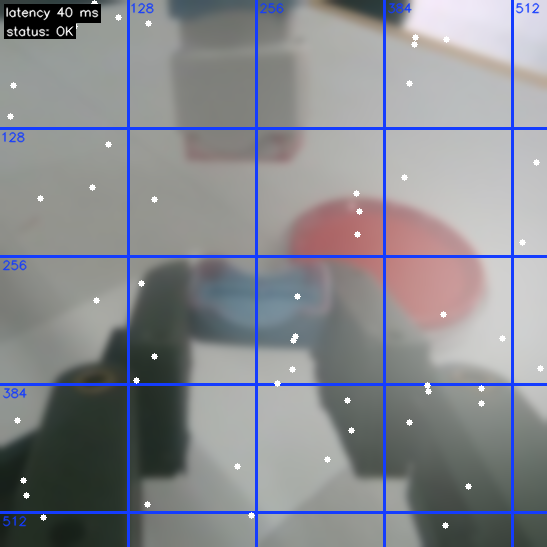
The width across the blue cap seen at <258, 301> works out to twelve millimetres.
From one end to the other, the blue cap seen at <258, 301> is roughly twenty-four millimetres.
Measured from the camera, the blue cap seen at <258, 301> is eighty-one millimetres away.
